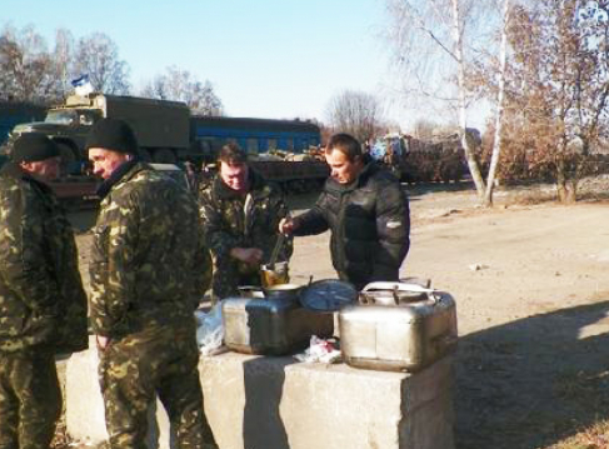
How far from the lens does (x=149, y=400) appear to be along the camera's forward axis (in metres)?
2.76

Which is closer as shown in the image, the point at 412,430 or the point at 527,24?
the point at 412,430

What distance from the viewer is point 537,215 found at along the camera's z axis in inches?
657

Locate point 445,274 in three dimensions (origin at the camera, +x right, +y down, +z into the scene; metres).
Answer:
(1.86, 0.66, 8.94)

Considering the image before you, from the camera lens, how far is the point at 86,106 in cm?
2039

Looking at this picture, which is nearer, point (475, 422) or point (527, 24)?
point (475, 422)

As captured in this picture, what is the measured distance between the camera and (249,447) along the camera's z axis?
3275mm

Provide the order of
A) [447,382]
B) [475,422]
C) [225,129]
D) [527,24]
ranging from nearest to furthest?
[447,382]
[475,422]
[527,24]
[225,129]

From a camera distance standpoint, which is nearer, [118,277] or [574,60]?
[118,277]

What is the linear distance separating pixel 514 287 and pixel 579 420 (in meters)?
4.12

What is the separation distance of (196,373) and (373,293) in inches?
33.3

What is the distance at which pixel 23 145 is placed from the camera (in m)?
2.96

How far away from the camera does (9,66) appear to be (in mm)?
50120

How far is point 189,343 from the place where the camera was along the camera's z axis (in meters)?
2.82

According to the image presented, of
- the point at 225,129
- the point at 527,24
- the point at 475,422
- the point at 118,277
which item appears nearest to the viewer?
the point at 118,277

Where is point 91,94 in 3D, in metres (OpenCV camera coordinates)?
(-6.38, -3.90, 20.47)

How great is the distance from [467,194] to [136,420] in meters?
23.9

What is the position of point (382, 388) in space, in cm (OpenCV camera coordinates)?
(33, 69, 288)

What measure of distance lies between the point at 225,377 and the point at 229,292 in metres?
0.89

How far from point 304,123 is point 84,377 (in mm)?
27756

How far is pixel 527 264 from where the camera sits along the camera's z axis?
9.45m

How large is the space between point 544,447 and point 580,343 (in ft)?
6.79

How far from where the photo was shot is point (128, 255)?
8.56 ft
